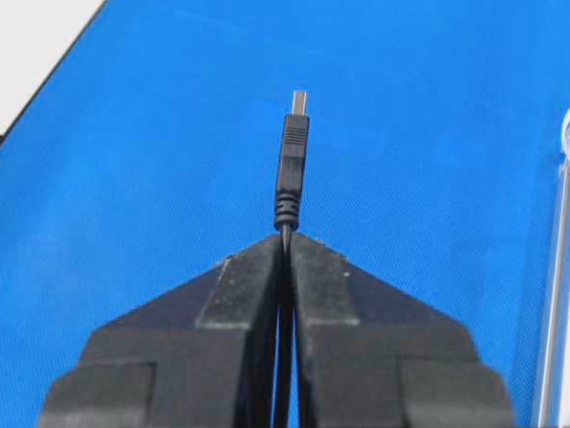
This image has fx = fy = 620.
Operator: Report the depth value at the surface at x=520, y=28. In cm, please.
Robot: 34.1 centimeters.
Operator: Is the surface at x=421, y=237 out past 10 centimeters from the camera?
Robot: Yep.
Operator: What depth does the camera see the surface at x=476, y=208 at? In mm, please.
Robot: 284 millimeters.
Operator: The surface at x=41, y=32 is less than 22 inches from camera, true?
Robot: Yep.
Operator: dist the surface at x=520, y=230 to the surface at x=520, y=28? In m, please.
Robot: 0.128 meters.
